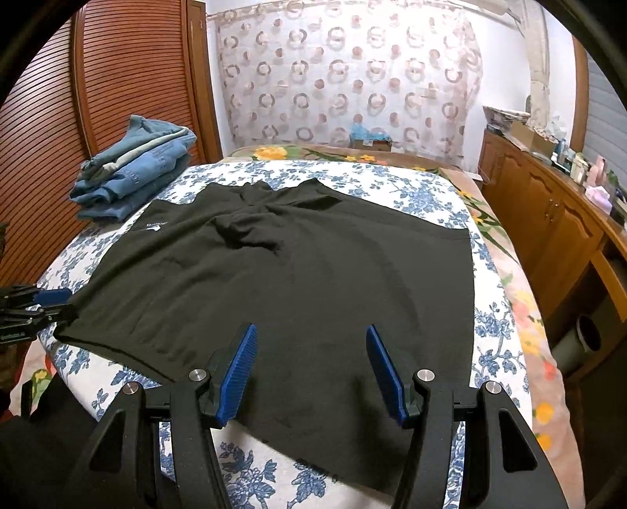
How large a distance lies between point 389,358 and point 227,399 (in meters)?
0.060

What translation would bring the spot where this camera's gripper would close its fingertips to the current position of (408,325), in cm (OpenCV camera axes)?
(6.2, 0.1, 1.9)

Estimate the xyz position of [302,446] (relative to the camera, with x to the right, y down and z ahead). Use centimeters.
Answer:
(-0.4, 8.6, 9.6)

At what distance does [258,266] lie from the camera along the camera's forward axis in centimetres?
19.8

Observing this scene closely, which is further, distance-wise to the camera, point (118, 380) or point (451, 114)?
point (451, 114)

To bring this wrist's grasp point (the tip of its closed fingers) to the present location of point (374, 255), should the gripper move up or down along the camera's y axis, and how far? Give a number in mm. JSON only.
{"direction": "up", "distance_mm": 48}

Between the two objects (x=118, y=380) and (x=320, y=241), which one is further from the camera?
(x=320, y=241)

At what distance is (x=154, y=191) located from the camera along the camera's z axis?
0.369 metres

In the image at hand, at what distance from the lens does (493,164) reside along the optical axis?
4.504 feet

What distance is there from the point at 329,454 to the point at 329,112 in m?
2.149

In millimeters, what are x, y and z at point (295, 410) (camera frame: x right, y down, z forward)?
(-8, 73, 112)

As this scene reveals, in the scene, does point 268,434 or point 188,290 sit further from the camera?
point 188,290

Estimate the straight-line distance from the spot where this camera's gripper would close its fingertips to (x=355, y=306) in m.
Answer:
0.046

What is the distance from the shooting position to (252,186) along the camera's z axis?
0.315 m

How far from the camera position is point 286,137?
1.964m

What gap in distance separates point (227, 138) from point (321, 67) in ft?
3.663

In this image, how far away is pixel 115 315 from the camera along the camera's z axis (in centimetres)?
16.5

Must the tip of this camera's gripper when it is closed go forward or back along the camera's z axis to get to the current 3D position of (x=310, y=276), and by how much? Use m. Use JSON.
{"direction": "forward", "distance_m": 0.058}

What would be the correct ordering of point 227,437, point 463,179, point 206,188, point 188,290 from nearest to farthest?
1. point 227,437
2. point 188,290
3. point 206,188
4. point 463,179

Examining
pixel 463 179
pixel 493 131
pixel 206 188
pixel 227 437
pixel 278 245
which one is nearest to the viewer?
pixel 227 437

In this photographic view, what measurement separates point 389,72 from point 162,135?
1847 millimetres

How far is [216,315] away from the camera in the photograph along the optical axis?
0.160 m

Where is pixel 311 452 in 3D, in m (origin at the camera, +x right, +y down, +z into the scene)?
(0.000, 0.088, 0.094)

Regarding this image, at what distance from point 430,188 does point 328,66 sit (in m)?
1.866

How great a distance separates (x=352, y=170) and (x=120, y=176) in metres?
0.387

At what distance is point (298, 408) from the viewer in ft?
0.368

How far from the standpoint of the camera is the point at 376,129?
173.1 centimetres
